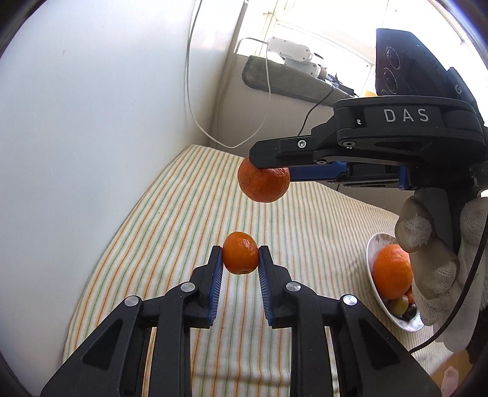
> If each object's y is its pixel distance from the top edge of the image, which is farther from zero, the bigger orange at pixel <264, 185> or the small orange at pixel <240, 257>?
the small orange
> With a gradient filter shading the upper part of the frame, which of the bigger orange at pixel <264, 185> or the small orange at pixel <240, 257> receives heavier shading?
the bigger orange
